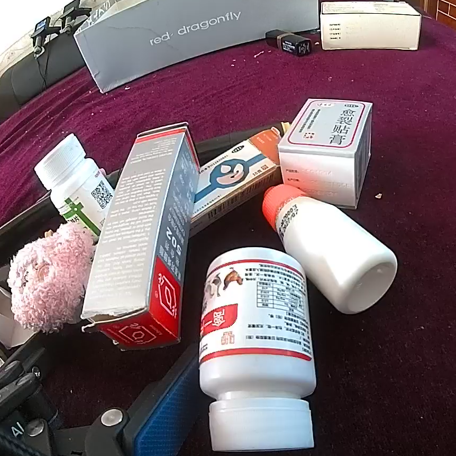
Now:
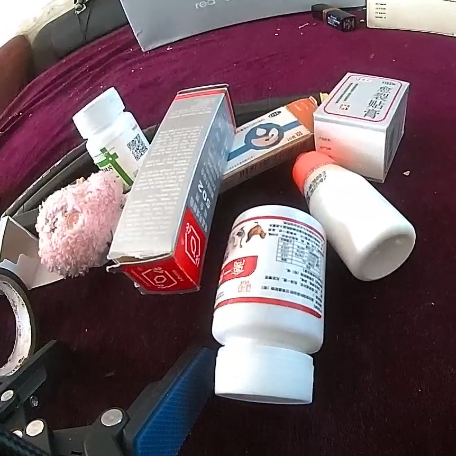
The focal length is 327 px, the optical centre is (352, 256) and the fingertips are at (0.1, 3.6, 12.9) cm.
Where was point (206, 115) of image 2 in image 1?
[167, 157]
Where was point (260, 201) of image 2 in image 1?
[232, 242]
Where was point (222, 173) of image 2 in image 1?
[191, 216]
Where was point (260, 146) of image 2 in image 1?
[226, 184]
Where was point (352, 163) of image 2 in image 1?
[322, 193]
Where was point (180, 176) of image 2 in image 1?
[146, 224]
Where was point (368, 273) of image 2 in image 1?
[353, 306]
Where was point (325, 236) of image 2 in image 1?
[304, 274]
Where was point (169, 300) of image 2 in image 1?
[151, 355]
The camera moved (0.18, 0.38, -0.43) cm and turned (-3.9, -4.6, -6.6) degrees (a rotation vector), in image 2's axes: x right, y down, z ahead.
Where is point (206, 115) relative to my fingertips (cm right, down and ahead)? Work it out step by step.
In image 1: (167, 157)
Lens distortion: too large to triangulate
Estimated depth ≈ 11.6 cm
Right of the camera ≈ -6.0 cm
Down from the camera ≈ -5.8 cm
Offset = (right, down, depth) - fingertips = (-6.0, -5.8, 11.6) - (0.1, 3.6, 12.9) = (-6.1, -9.4, -1.3) cm
Would the fingertips close on that exact spot? no
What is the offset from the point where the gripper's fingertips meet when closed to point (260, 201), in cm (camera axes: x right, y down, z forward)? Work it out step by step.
In image 1: (232, 242)
Lens distortion: small
Corrected for the turn = (232, 242) rotated by (3.9, 4.6, 6.6) degrees = (264, 208)
Shift in y = 208 - 201 = 7 px, too small to triangulate
Estimated depth ≈ 14.9 cm
Right of the camera = (x - centre x) * depth / focal length = (260 - 352) * 14.9 / 327 = -4.2 cm
Down from the camera = (y - centre y) * depth / focal length = (201 - 256) * 14.9 / 327 = -2.5 cm
Offset = (right, down, depth) - fingertips = (-4.2, -2.5, 14.9) - (0.1, 3.6, 12.9) = (-4.3, -6.1, 2.0) cm
Would the fingertips close on that exact spot? no
